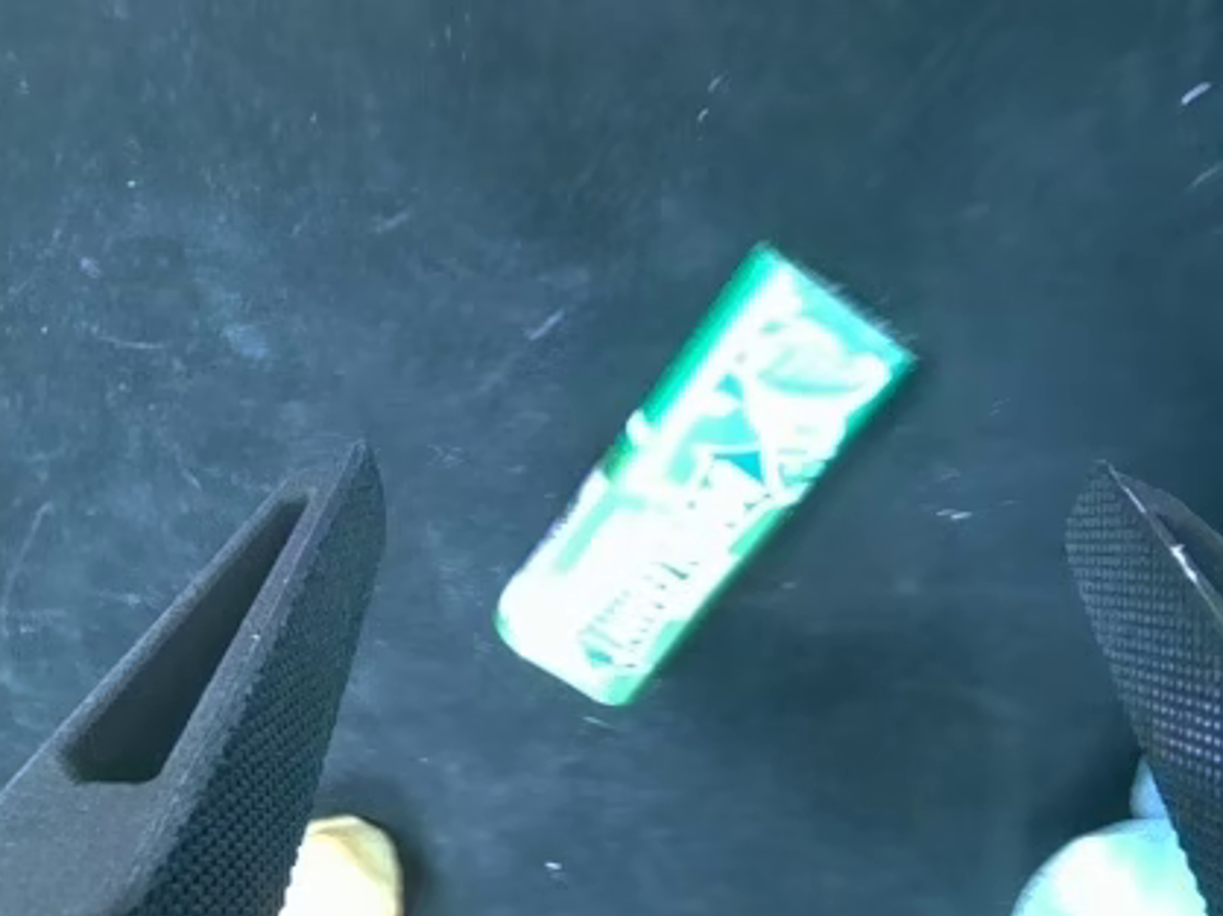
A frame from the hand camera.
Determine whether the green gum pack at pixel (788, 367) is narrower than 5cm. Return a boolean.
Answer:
True
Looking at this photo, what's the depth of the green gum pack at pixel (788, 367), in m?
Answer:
Roughly 0.144m from the viewpoint.
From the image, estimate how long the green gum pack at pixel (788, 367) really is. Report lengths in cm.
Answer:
around 7.8cm
